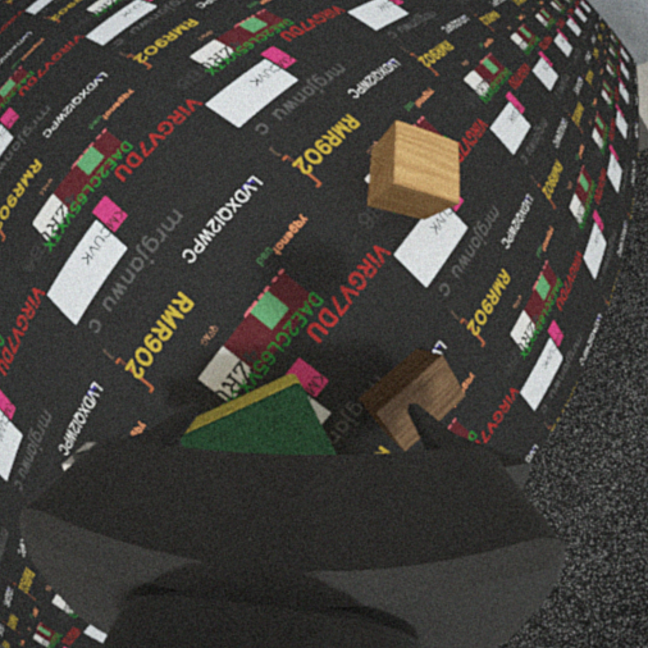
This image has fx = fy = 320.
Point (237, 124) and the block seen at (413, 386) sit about 19.8 cm from each other.
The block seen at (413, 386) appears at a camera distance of 17.5 cm.
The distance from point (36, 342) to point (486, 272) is 32.9 cm.
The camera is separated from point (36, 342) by 15.2 cm.
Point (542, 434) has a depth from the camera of 24.7 cm.
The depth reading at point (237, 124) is 17.5 cm.
